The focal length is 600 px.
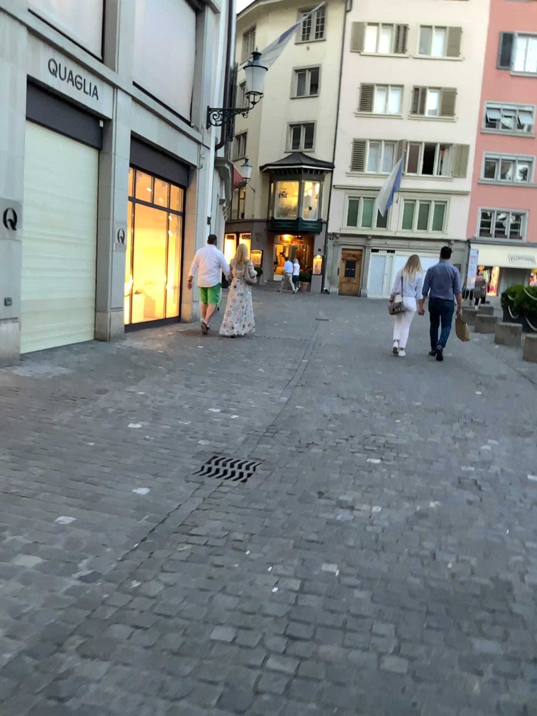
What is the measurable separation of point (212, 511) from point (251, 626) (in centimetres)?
107

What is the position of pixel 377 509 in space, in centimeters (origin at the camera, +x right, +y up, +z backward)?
(62, -89, -334)

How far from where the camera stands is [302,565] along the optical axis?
8.71 ft

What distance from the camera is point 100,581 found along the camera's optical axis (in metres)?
2.44

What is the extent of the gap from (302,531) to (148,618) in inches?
40.0

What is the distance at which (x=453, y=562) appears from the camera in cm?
274

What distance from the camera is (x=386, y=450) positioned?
4.47 meters

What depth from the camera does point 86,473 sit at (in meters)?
3.64

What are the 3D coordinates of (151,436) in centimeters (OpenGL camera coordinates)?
(-87, -65, -448)

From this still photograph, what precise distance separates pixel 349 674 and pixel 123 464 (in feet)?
7.47

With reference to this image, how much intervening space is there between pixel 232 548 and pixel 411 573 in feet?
2.68

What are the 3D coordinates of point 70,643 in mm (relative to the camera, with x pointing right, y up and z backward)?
(-678, -1007, -2049)

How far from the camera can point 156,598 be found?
2340 millimetres

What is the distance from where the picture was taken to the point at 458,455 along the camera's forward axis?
444cm

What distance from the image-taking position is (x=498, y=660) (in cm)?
205

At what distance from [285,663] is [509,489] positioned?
2341 mm

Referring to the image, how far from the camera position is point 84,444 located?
163 inches
